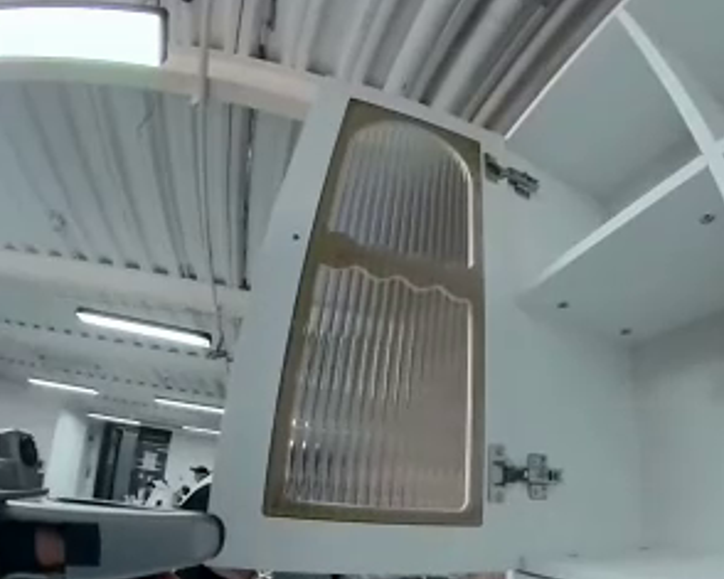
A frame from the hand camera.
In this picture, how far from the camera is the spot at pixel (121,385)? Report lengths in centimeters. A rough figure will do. 412 centimeters
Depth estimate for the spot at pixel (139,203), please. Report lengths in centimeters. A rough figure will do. 234 centimeters
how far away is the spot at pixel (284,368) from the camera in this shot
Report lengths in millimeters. 339 millimeters
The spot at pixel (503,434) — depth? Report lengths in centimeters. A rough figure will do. 35 centimeters
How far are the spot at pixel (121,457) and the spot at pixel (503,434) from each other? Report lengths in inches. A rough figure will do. 197 inches
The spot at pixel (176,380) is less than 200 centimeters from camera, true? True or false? false
